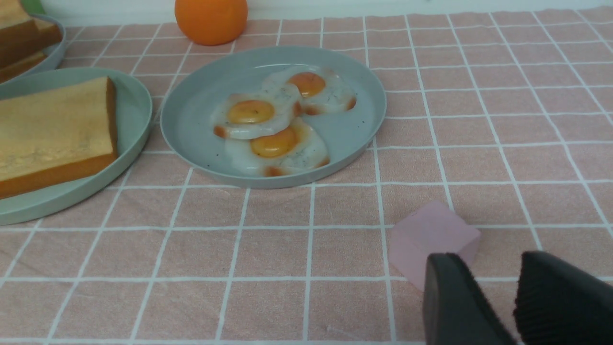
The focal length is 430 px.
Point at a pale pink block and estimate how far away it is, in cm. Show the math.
Pixel: (430, 239)
Opposite edges: (395, 268), (465, 222)
Apparent size = √((465 - 395)² + (268 - 222)²) = 84 px
True size ≈ 4.8 cm
Distance = focal length · true size / apparent size = 430 · 4.8 / 84 = 24.6 cm
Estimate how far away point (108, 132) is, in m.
0.337
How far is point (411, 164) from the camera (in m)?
0.328
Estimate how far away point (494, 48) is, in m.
0.445
